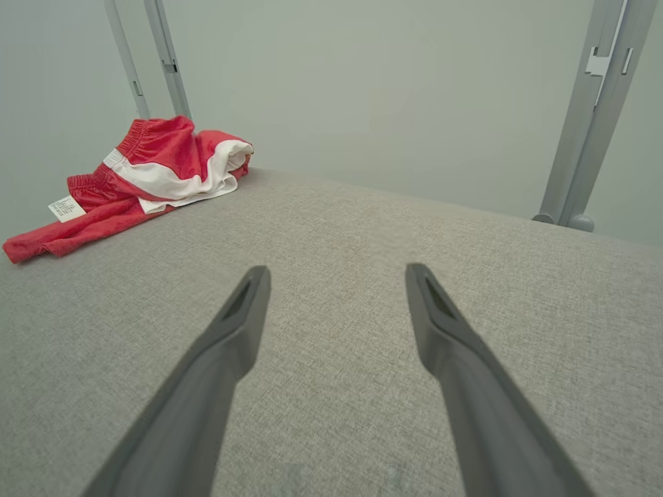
Can you tell how far the spot at (180, 39) is from the camera? Answer: 92.6cm
Does the spot at (297, 168) lie beyond 50cm of the camera? Write 1 for yes and 0 for no. Answer: 1
I'd like the distance from the camera to the spot at (516, 166). Answer: 61.3cm
Who's farther from the camera here, the spot at (116, 33) or the spot at (43, 337)? Answer: the spot at (116, 33)
Given the spot at (324, 317) and the spot at (313, 422), return the one farther from the camera. Answer: the spot at (324, 317)
Tell me the distance between the spot at (180, 39) and the spot at (324, 317). Answer: 102.1cm
If you measured straight from the spot at (116, 33) to the spot at (43, 337) with a ruler, what would you get? Answer: 92.7cm
